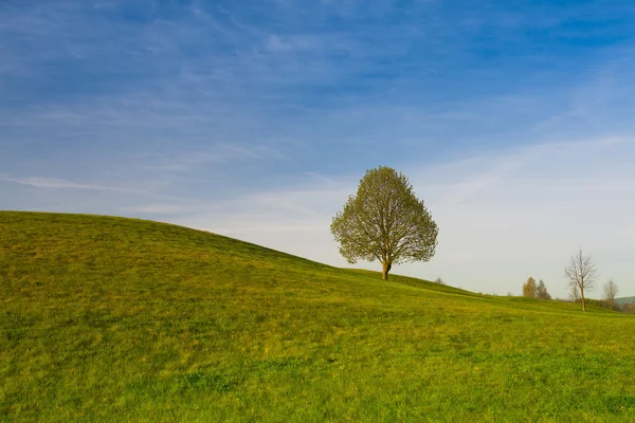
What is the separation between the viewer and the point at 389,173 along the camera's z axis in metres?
72.3

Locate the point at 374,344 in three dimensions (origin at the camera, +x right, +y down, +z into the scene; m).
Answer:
(2.82, 6.62, 23.02)

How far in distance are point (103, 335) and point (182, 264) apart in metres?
18.9

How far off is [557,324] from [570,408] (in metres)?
20.3

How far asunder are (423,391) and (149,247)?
3848 cm

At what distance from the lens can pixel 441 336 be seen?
81.5 feet

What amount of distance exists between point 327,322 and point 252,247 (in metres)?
40.7

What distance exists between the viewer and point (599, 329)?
31.0m

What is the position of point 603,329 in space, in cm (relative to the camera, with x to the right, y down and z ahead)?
(1938, 799, 3125)

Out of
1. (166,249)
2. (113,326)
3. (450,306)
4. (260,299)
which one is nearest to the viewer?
(113,326)

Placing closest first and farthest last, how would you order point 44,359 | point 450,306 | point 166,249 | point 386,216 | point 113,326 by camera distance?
1. point 44,359
2. point 113,326
3. point 450,306
4. point 166,249
5. point 386,216

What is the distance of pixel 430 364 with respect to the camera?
19.4 metres

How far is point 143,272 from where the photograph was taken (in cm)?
3688

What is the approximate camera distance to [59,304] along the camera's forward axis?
27.0 meters

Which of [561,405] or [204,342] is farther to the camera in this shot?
[204,342]

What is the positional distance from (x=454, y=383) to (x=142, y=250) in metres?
37.0

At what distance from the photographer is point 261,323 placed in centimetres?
2647

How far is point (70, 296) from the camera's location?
2850 centimetres

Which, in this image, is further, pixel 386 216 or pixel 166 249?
pixel 386 216

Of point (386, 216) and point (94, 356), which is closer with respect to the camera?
point (94, 356)

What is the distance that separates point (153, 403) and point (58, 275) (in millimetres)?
21387

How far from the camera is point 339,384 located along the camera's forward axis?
16.9 meters

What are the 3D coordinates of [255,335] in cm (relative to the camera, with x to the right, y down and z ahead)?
(-325, 652, 2420)
